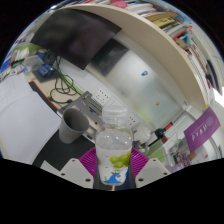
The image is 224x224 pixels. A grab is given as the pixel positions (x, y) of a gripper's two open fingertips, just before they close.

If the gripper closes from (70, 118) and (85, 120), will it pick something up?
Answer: No

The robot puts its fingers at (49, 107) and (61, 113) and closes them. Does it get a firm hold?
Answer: No

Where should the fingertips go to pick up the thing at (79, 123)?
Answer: [[56, 126], [85, 137]]

